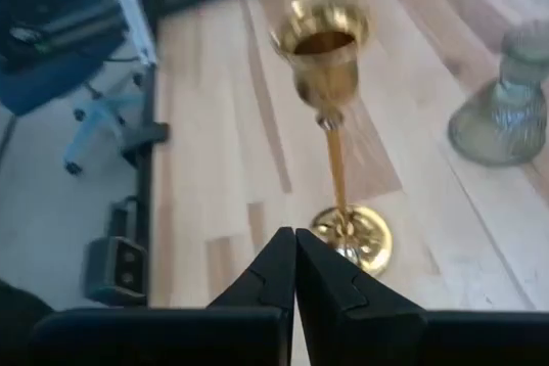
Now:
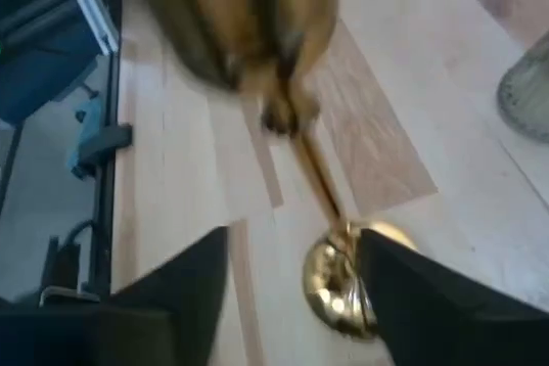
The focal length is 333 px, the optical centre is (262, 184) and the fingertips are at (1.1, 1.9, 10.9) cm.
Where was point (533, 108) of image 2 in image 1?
[469, 139]
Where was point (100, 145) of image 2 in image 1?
[142, 138]
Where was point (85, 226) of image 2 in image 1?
[129, 200]
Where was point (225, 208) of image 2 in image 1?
[247, 192]
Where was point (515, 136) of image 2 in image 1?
[457, 157]
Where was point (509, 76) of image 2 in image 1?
[456, 116]
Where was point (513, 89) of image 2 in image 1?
[458, 125]
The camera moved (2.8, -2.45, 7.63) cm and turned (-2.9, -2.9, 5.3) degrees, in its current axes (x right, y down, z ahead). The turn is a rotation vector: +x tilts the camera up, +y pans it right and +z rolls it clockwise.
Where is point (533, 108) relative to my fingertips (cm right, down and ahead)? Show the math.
Match in image 1: (469, 139)
Lens distortion: small
Without the rotation = (469, 139) rotated by (2.9, 2.9, -5.3) degrees = (489, 99)
Parallax in x = 489 - 533 = -44 px
Pixels from centre = 489 - 262 = 227 px
Depth = (focal length * move right - pixels from centre * move ahead) / parallax = (333 * 2.8 - 227 * 7.63) / (-44) = (932.4 - 1732.01) / (-44) = -799.61 / (-44) = 18.2 cm
Right of the camera: about 15.0 cm
Down from the camera: about -4.2 cm
Offset = (right, down, depth) - fingertips = (15.0, -4.2, 18.2) - (1.1, 1.9, 10.9) = (13.9, -6.1, 7.3) cm
If I closed now, would that point be between the fingertips? no
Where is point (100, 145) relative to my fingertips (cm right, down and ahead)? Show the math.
Match in image 1: (142, 138)
Lens distortion: small
Without the rotation = (142, 138) rotated by (2.9, 2.9, -5.3) degrees = (155, 132)
Parallax in x = 155 - 100 = 55 px
Pixels from centre = 155 - 262 = -107 px
Depth = (focal length * move right - pixels from centre * move ahead) / parallax = (333 * 2.8 - (-107) * 7.63) / 55 = (932.4 - (-816.41)) / 55 = 1748.81 / 55 = 31.8 cm
Right of the camera = (x - centre x) * depth / focal length = (100 - 262) * 31.8 / 333 = -15.5 cm
Down from the camera = (y - centre y) * depth / focal length = (145 - 184) * 31.8 / 333 = -3.7 cm
Offset = (right, down, depth) - fingertips = (-15.5, -3.7, 31.8) - (1.1, 1.9, 10.9) = (-16.6, -5.6, 20.9) cm
If I closed now, would that point be between the fingertips? no
